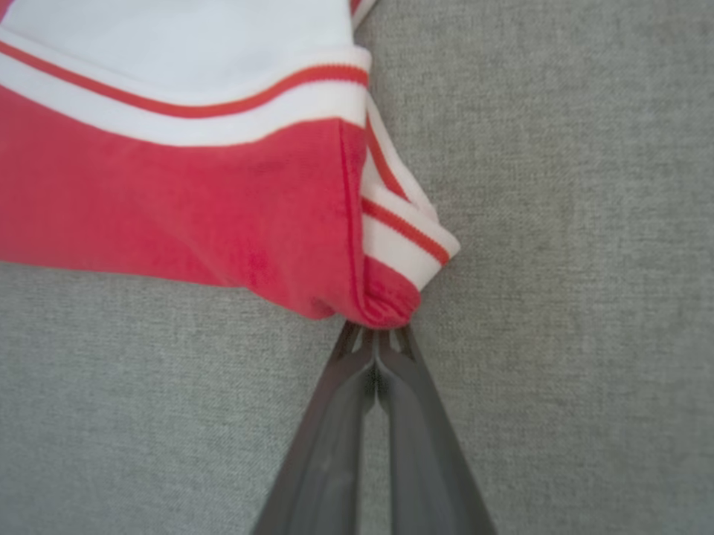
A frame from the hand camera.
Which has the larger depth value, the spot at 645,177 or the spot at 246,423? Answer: the spot at 246,423
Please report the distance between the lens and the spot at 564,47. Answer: 9 cm
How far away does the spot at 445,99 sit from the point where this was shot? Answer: 10 cm
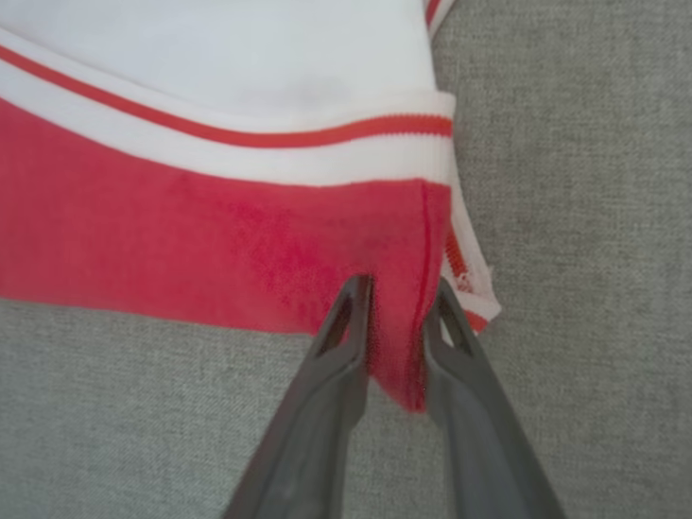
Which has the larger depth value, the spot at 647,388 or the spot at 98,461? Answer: the spot at 98,461
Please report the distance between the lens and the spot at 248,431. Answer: 13 cm
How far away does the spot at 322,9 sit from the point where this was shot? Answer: 12 cm
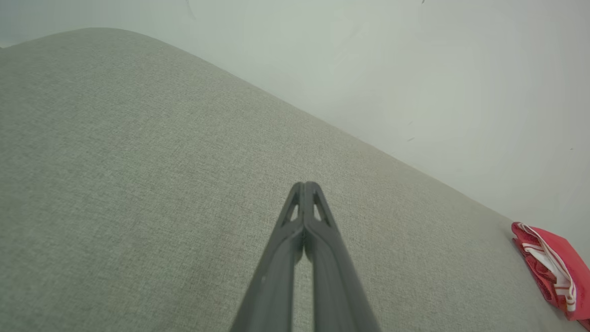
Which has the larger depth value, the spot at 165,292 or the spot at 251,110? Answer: the spot at 251,110
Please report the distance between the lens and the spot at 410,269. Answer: 25 cm
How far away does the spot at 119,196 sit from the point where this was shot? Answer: 18 cm
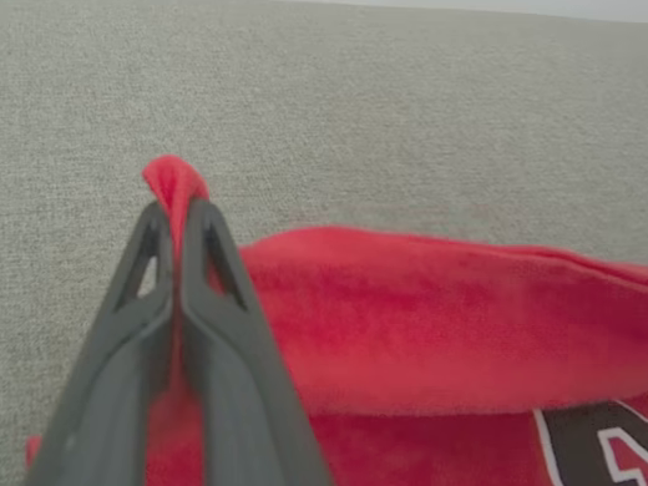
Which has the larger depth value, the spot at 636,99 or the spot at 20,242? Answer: the spot at 636,99
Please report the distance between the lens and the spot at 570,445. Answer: 20 cm
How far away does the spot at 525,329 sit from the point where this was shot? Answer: 19 cm
